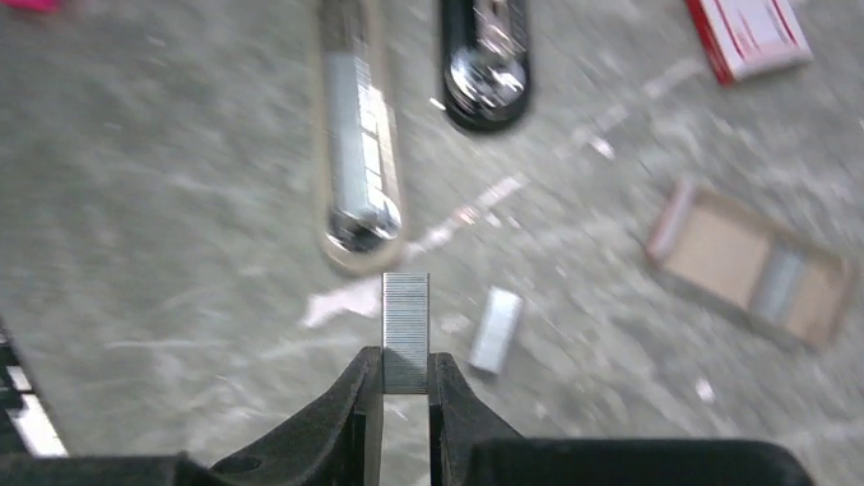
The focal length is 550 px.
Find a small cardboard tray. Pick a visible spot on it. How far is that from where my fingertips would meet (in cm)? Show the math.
Where the fingertips would meet: at (409, 365), depth: about 14.9 cm
Small cardboard tray: at (725, 254), depth: about 23.5 cm
Ahead = object depth - fingertip depth = 23.5 - 14.9 = 8.6 cm
Right of the fingertips: about 13.2 cm
Down from the fingertips: about -3.6 cm
Total distance = sqrt(ahead^2 + right^2 + down^2) = sqrt(8.6^2 + 13.2^2 + (-3.6)^2) = 16.2 cm
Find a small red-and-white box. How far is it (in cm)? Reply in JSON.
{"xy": [744, 21], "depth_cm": 24.5}
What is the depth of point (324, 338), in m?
0.227
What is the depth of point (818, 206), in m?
0.241
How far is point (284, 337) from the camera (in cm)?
22.7
